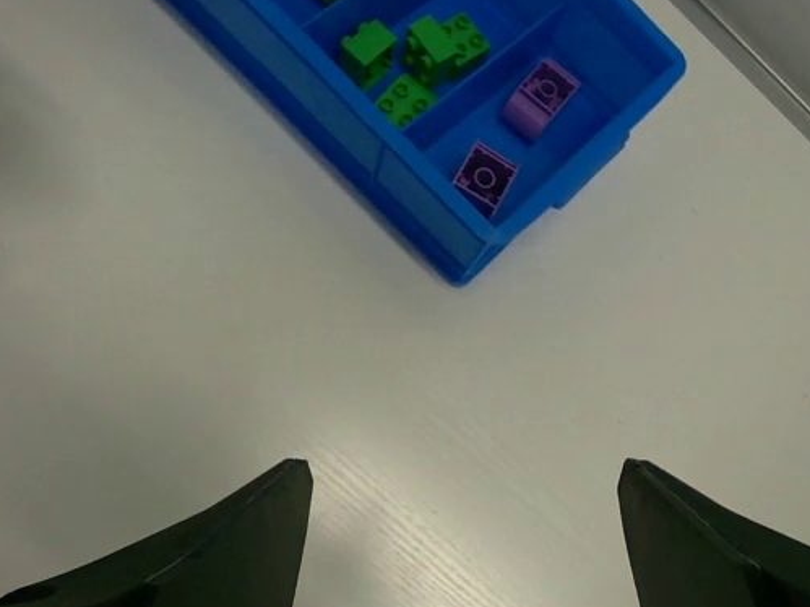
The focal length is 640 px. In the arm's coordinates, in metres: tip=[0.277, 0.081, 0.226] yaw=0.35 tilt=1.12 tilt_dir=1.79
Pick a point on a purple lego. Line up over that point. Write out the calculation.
Purple lego: at (549, 88)
Spot straight below the gripper: (361, 514)
Error right in the image: about 0.116 m
Error up in the image: about 0.293 m
Image right, in the arm's axes = (cos(yaw), sin(yaw)) = (cos(0.35), sin(0.35)) = (0.939, 0.343)
Image up, in the arm's axes = (-sin(yaw), cos(yaw)) = (-0.343, 0.939)
Move = error right * image right + error up * image up = 0.116 * (0.939, 0.343) + 0.293 * (-0.343, 0.939) = (0.008, 0.315) m
New position = tip + move = (0.277, 0.081) + (0.008, 0.315) = (0.285, 0.396) m
Length of the move = sqrt(0.008^2 + 0.315^2) = 0.315 m
Lined up already (within 0.02 m)? 0.315 >= 0.02, so no
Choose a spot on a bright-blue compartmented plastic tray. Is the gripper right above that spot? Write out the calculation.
Bright-blue compartmented plastic tray: at (271, 30)
Spot straight below the gripper: (361, 514)
Error right in the image: about -0.067 m
Error up in the image: about 0.249 m
Image right, in the arm's axes = (cos(yaw), sin(yaw)) = (cos(0.35), sin(0.35)) = (0.939, 0.343)
Image up, in the arm's axes = (-sin(yaw), cos(yaw)) = (-0.343, 0.939)
Move = error right * image right + error up * image up = -0.067 * (0.939, 0.343) + 0.249 * (-0.343, 0.939) = (-0.148, 0.211) m
New position = tip + move = (0.277, 0.081) + (-0.148, 0.211) = (0.129, 0.292) m
Length of the move = sqrt((-0.148)^2 + 0.211^2) = 0.258 m
Lined up (within 0.02 m)? 0.258 >= 0.02, so no
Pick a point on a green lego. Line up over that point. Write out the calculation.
Green lego: at (369, 51)
Spot straight below the gripper: (361, 514)
Error right in the image: about -0.011 m
Error up in the image: about 0.284 m
Image right, in the arm's axes = (cos(yaw), sin(yaw)) = (cos(0.35), sin(0.35)) = (0.939, 0.343)
Image up, in the arm's axes = (-sin(yaw), cos(yaw)) = (-0.343, 0.939)
Move = error right * image right + error up * image up = -0.011 * (0.939, 0.343) + 0.284 * (-0.343, 0.939) = (-0.108, 0.263) m
New position = tip + move = (0.277, 0.081) + (-0.108, 0.263) = (0.169, 0.344) m
Length of the move = sqrt((-0.108)^2 + 0.263^2) = 0.284 m
Lined up already (within 0.02 m)? 0.284 >= 0.02, so no
